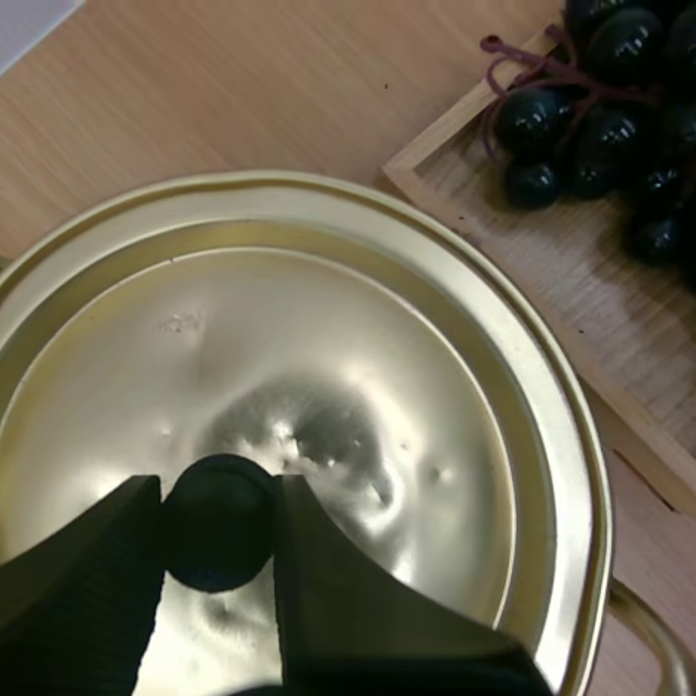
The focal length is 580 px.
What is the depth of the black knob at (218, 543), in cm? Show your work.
True span ≈ 2.9 cm
Edge pixels: (218, 456), (218, 592)
Apparent span = 592 - 456 = 136 px
Depth = focal length × true span / apparent span = 580 × 2.9 / 136 = 12.4 cm
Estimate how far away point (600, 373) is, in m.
0.19
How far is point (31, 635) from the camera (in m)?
0.07
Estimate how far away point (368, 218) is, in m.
0.15
